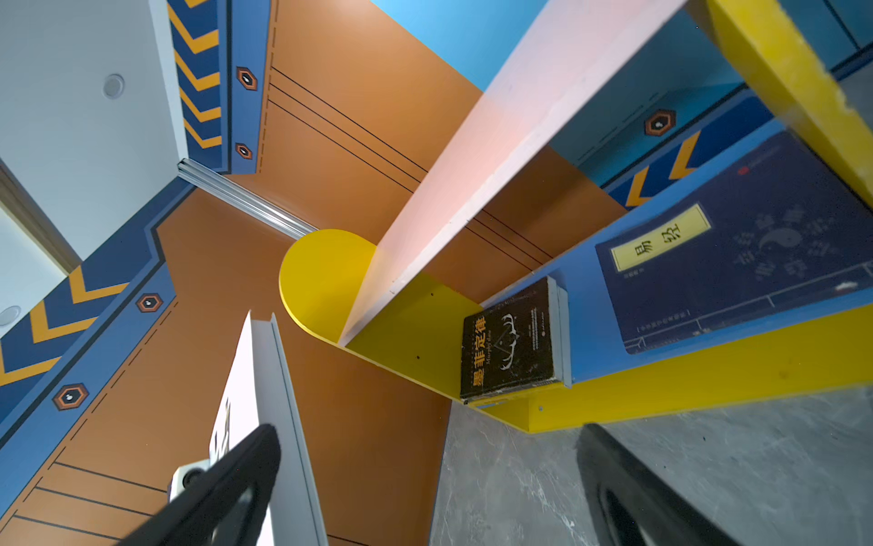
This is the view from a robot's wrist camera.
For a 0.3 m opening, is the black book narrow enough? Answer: Yes
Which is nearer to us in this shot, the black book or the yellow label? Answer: The yellow label, by the look of it.
